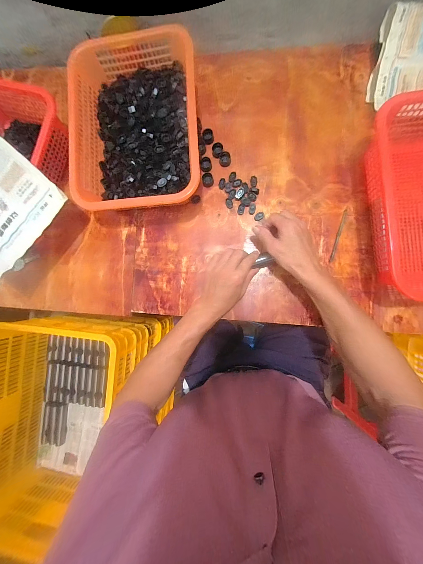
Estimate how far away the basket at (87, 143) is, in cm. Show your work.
Edge pixels: (135, 31), (135, 208)
Actual span across the line of sight ≈ 37.1 cm
Span in the image = 208 - 31 = 177 px
Focal length ≈ 200 px
Distance = focal length · actual span / span in the image = 200 · 37.1 / 177 = 41.9 cm
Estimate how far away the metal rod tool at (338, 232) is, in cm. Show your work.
Edge pixels: (347, 207), (330, 263)
Actual span across the line of sight ≈ 11.9 cm
Span in the image = √((347 - 330)² + (263 - 207)²) = 59 px
Distance = focal length · actual span / span in the image = 200 · 11.9 / 59 = 40.3 cm
